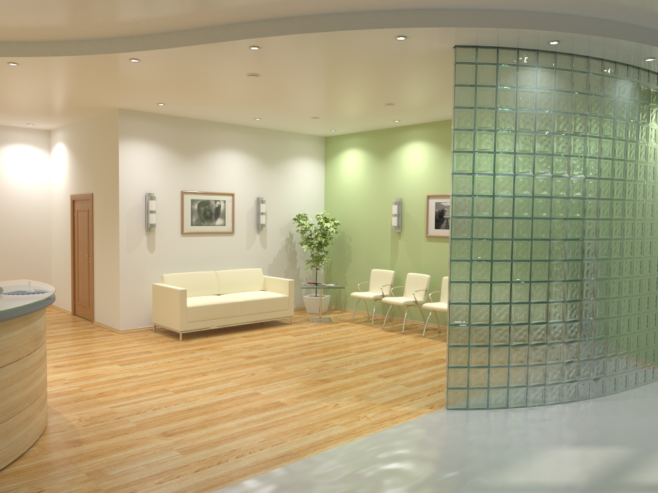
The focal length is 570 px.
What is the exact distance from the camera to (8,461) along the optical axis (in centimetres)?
401

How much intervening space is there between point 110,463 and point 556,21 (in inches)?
193

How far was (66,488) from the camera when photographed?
3.71 m

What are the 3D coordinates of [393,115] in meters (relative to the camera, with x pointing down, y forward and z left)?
(-2.00, 8.68, -0.98)

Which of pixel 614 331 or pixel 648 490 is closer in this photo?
pixel 648 490

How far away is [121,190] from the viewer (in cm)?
847

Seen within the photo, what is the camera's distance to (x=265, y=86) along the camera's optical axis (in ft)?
22.6

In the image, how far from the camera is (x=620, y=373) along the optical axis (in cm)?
592

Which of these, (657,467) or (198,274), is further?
(198,274)

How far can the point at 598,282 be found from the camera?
18.6 feet

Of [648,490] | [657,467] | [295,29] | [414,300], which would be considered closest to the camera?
[648,490]

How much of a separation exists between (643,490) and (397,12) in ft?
13.0

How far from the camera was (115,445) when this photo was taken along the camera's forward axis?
4407 mm

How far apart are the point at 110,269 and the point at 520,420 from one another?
639 cm

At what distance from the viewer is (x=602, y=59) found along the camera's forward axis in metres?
5.52

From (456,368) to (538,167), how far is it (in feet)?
6.64

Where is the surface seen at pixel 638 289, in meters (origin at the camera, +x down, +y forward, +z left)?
(0.46, 6.04, -3.28)

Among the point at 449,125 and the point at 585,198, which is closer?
the point at 585,198

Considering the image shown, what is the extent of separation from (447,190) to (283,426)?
5361 mm

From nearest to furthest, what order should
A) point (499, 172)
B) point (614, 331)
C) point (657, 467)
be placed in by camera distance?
point (657, 467) < point (499, 172) < point (614, 331)

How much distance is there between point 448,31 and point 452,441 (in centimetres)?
337

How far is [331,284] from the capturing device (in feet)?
32.1

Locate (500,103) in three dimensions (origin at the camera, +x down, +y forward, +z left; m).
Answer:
(-1.31, 5.22, -1.57)
